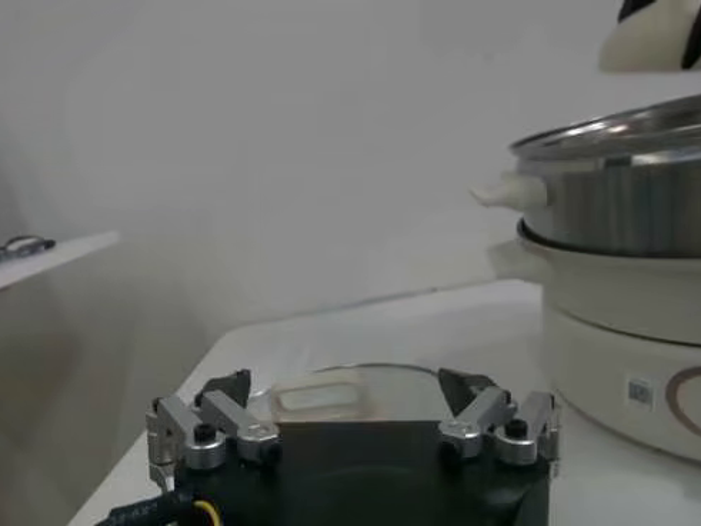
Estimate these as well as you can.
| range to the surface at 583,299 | 34 cm. |
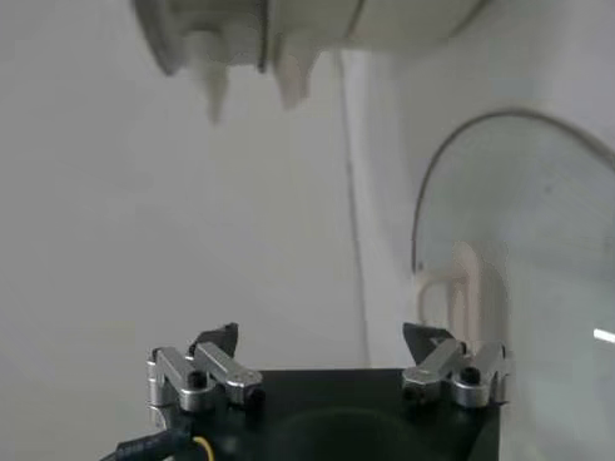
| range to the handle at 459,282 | 29 cm. |
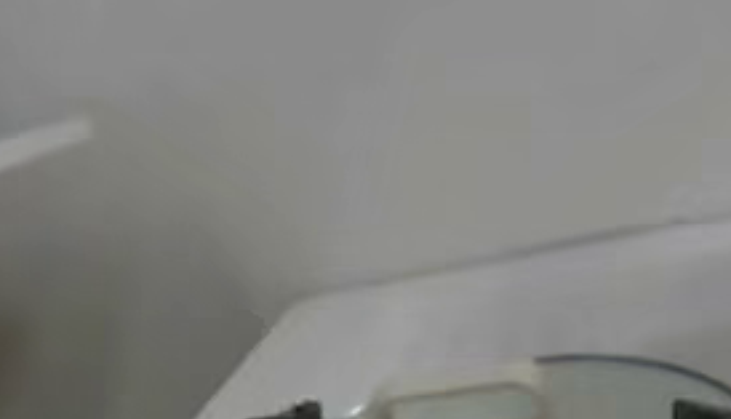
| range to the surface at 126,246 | 86 cm. |
